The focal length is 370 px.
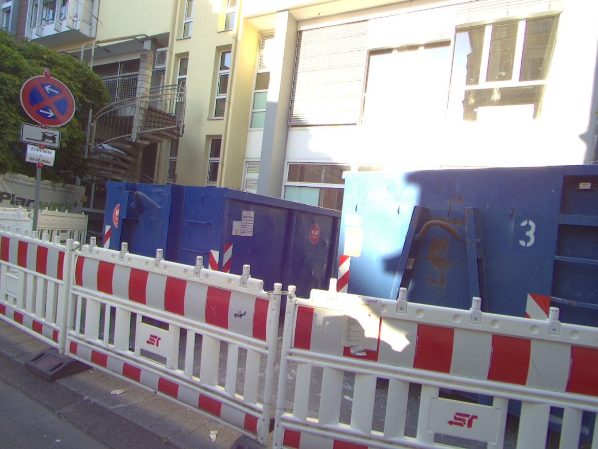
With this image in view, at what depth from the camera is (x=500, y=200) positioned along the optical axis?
3131 millimetres

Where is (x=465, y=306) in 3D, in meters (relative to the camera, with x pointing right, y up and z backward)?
(1.45, -0.68, -3.23)

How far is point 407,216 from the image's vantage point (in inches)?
143

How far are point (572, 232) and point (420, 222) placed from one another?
1126 mm

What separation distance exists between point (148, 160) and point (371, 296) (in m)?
12.9

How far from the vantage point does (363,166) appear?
10718 millimetres

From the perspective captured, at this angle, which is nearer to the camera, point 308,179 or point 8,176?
point 8,176

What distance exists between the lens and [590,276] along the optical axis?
9.26 feet

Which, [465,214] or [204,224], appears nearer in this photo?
[465,214]

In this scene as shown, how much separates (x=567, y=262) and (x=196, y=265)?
345 centimetres

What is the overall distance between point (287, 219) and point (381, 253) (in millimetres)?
1573

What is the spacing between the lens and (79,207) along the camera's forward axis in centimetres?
1163

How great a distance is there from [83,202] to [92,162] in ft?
5.06

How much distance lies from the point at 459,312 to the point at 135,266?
391 centimetres

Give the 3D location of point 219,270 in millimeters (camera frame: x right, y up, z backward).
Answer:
(-859, -481, -3952)

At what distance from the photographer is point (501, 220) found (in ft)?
10.2

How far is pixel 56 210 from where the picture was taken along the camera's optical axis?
417 inches

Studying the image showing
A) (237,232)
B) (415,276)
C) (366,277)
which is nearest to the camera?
(415,276)

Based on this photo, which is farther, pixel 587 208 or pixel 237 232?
pixel 237 232

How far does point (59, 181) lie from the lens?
1017 cm

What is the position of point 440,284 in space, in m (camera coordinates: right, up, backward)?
(1.29, -0.52, -3.37)

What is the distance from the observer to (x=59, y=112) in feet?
15.5

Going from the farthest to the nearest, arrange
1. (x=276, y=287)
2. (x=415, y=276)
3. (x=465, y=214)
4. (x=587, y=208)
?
(x=276, y=287), (x=415, y=276), (x=465, y=214), (x=587, y=208)
